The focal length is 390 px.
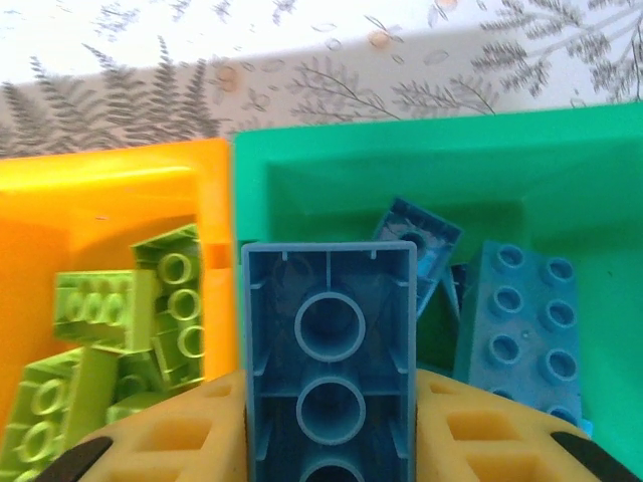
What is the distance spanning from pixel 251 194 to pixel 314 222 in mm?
70

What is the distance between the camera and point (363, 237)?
180 millimetres

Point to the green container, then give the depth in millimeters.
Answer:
[402,151], 107 millimeters

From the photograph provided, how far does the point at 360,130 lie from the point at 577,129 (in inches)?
2.27

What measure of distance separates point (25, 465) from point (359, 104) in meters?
0.20

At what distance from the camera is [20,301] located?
163 millimetres

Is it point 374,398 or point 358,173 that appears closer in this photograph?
point 374,398

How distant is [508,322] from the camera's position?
12.8 cm

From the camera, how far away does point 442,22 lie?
7.51 inches

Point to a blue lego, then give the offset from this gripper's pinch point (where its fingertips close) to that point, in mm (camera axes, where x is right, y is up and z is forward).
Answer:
(330, 332), offset (0, 17, -13)

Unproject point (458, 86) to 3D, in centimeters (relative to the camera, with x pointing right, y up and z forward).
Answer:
(6.4, 7.4, 18.7)

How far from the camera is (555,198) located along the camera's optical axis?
0.14 metres

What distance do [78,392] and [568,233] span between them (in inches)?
7.36

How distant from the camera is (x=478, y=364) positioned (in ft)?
0.41

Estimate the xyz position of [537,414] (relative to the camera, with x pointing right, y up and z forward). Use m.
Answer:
(0.037, -0.030, 0.068)

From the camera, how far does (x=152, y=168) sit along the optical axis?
0.375ft

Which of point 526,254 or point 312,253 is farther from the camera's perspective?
point 526,254

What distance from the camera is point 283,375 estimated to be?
0.257ft

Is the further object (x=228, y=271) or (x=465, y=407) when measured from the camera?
(x=228, y=271)
